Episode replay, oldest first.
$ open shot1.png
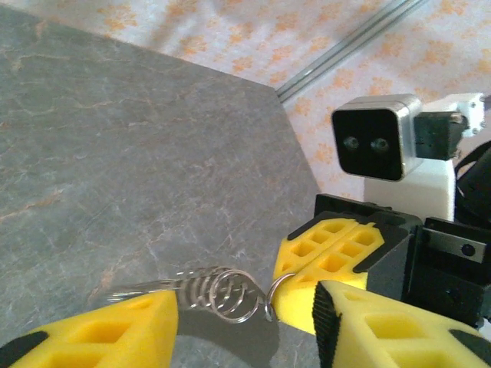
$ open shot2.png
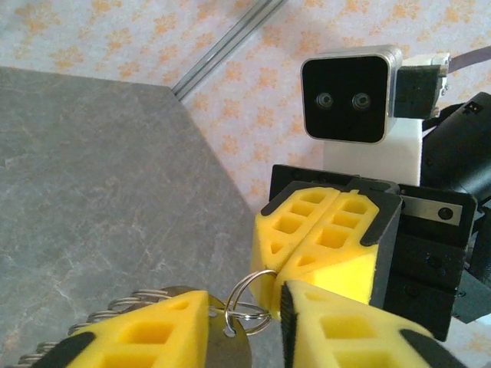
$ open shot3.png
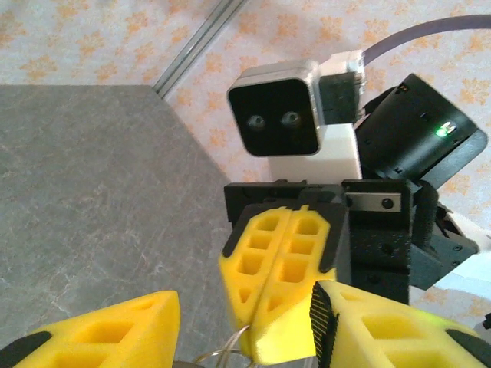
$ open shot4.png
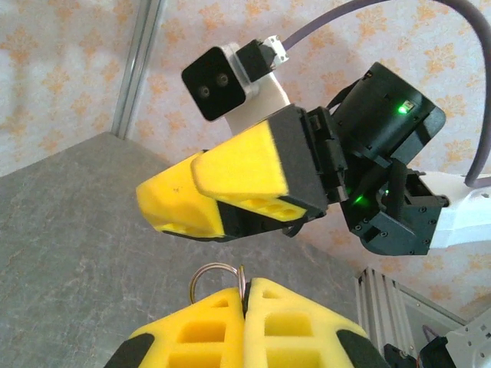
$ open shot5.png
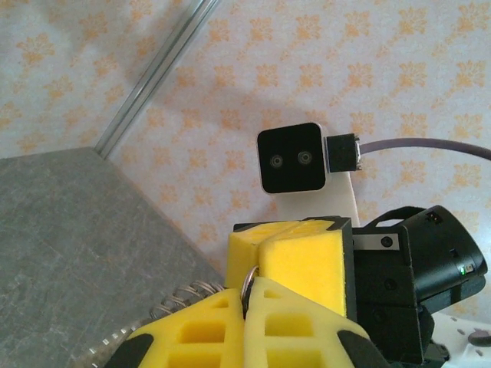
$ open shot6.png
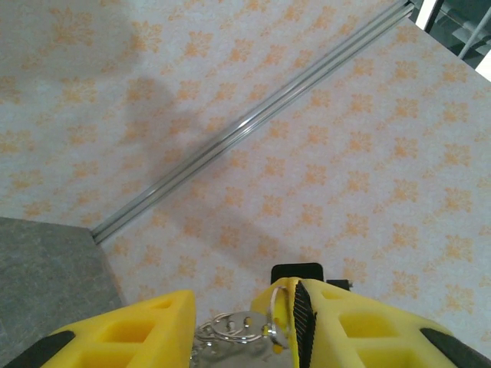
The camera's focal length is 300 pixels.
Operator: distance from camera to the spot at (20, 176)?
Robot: 49.8 centimeters
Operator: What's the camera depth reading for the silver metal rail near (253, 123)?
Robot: 73.8 centimeters
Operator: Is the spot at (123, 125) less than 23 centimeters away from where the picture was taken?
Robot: nope
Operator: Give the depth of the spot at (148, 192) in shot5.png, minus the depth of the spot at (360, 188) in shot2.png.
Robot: 64.4 centimeters
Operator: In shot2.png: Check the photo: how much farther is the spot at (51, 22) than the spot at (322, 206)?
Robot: 29.8 centimeters
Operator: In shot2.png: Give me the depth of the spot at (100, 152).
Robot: 49.7 centimeters
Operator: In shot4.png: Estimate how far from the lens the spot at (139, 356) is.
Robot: 5.6 centimeters
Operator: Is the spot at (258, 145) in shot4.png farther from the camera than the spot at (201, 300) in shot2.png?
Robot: yep
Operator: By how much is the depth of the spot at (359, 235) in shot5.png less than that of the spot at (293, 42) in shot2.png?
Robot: 52.9 centimeters
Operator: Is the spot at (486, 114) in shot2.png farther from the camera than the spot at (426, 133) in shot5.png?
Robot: nope
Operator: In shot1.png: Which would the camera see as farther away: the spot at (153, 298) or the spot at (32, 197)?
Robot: the spot at (32, 197)
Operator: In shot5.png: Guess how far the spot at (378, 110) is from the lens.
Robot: 60.0 centimeters
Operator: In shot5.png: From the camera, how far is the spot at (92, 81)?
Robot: 57.5 centimeters
